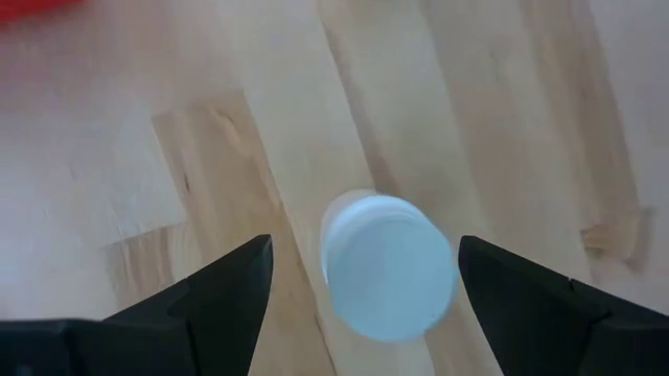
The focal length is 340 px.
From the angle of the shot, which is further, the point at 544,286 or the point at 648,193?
the point at 648,193

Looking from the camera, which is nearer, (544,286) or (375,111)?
(544,286)

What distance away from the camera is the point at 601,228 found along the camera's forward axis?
0.168 meters

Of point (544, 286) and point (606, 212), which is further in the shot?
point (606, 212)

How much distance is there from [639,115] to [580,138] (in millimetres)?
32

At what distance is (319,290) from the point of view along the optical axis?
0.528ft

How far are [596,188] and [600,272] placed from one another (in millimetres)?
43

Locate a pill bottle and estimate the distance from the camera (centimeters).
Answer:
[389,265], 10.0 centimeters

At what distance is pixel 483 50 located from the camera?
15.8cm

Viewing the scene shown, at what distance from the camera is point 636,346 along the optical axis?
51 millimetres

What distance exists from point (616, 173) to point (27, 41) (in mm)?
280

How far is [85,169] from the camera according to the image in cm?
15.1

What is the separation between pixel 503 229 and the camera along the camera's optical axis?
165mm

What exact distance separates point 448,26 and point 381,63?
1.43 inches

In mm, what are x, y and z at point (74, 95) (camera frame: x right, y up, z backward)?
(-116, 42, -148)

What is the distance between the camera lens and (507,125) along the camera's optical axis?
161 mm

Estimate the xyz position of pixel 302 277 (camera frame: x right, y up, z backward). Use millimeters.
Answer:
(-16, -41, -160)

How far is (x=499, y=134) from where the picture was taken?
0.162m
